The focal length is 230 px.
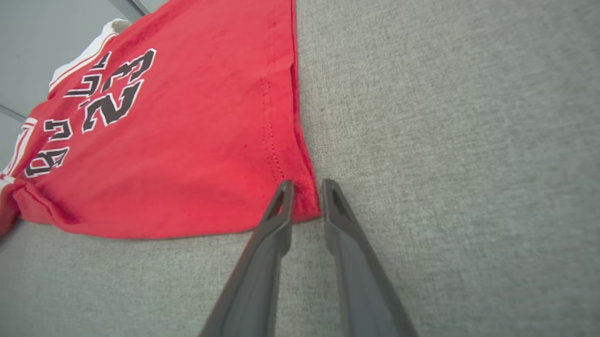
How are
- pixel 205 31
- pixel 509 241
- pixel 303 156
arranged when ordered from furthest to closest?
pixel 205 31 → pixel 303 156 → pixel 509 241

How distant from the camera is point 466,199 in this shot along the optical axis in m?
0.078

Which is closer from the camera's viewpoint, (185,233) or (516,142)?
(516,142)

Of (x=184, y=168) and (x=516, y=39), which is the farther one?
(x=184, y=168)

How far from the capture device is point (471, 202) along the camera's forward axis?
78 millimetres

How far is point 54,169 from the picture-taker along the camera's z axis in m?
0.191

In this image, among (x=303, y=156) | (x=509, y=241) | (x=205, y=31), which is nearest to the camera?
(x=509, y=241)

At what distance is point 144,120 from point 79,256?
0.363ft

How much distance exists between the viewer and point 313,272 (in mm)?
94

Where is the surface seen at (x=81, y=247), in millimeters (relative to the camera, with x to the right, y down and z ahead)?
(-160, 58, 164)

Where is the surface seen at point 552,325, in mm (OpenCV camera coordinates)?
(74, 46, 62)

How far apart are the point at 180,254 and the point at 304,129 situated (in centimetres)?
9.4

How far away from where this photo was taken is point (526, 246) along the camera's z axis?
0.069 meters

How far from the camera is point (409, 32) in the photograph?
0.109m

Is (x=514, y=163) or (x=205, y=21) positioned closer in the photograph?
(x=514, y=163)

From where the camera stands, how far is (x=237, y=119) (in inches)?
4.91

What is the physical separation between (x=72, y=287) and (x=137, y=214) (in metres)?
0.093

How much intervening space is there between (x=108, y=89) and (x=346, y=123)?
23.5 centimetres

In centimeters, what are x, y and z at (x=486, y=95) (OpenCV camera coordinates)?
(7.0, -2.7, 8.5)

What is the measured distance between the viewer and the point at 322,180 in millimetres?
101

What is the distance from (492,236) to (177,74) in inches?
8.02

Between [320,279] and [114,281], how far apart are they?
0.138m

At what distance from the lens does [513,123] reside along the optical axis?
0.079 metres
